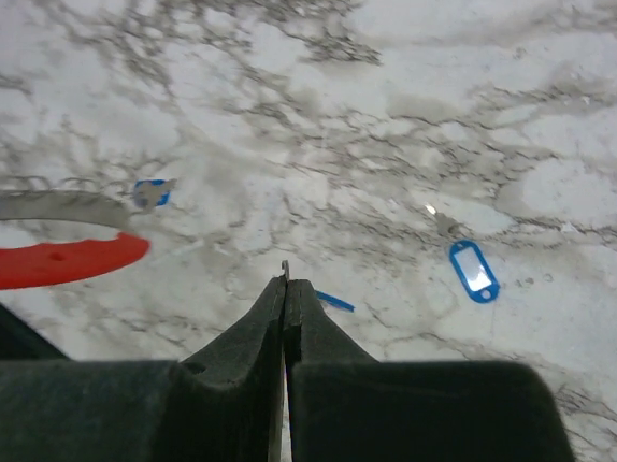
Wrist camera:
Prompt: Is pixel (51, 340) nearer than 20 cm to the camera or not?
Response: no

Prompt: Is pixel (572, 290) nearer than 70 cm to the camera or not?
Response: yes

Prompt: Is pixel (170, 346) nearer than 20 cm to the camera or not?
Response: no

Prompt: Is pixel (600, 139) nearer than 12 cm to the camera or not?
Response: no

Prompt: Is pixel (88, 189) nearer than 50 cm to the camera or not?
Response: yes

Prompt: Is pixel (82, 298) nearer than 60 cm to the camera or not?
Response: yes

